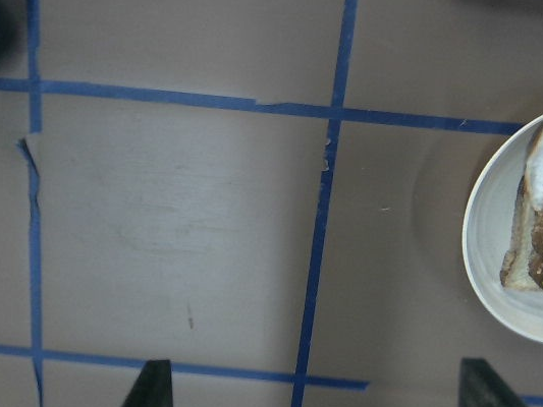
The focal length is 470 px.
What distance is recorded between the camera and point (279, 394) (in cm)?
44.4

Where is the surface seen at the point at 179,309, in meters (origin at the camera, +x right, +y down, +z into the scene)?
(-0.083, 0.096, 0.427)

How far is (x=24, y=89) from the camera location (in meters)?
0.39

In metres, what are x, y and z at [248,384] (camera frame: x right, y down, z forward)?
(-0.022, 0.169, 0.443)

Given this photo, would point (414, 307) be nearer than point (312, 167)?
No

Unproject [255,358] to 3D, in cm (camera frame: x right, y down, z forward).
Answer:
(-1.5, 14.3, 43.6)

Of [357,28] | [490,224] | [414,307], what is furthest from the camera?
[414,307]

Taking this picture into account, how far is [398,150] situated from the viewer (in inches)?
15.15

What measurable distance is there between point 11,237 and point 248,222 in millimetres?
209

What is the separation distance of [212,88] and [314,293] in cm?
19.7

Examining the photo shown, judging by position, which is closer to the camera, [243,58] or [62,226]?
[243,58]

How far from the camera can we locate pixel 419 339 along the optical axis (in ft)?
1.39

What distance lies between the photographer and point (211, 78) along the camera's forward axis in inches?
14.86

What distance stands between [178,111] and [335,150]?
0.13m

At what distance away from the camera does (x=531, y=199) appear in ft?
1.20

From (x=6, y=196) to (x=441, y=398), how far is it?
43.1 centimetres

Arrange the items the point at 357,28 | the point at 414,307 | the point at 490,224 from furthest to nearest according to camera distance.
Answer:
1. the point at 414,307
2. the point at 490,224
3. the point at 357,28

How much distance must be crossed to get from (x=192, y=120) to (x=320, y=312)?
202 millimetres

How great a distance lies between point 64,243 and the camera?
416mm

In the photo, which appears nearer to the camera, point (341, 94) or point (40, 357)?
point (341, 94)

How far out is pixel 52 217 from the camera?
410 millimetres

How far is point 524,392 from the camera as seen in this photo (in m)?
0.43
